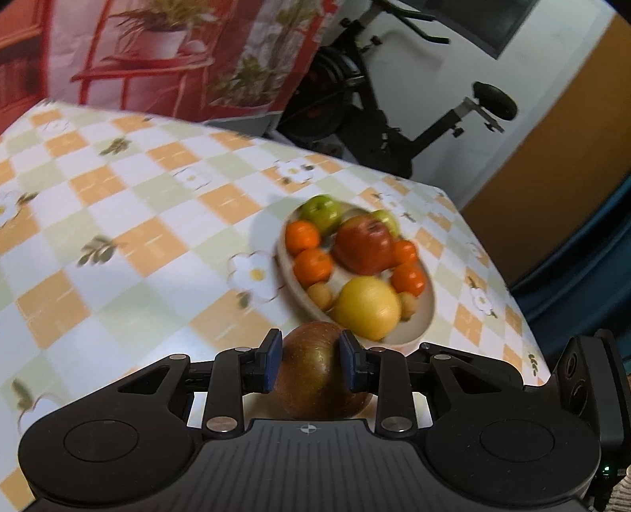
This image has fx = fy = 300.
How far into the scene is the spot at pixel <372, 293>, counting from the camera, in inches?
9.8 inches

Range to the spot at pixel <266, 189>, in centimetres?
36.6 centimetres

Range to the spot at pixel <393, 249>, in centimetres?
31.6 centimetres

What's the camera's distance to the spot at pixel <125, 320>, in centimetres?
19.1 centimetres

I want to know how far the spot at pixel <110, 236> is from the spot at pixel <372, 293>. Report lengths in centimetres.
24.2 centimetres

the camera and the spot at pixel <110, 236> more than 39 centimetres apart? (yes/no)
No

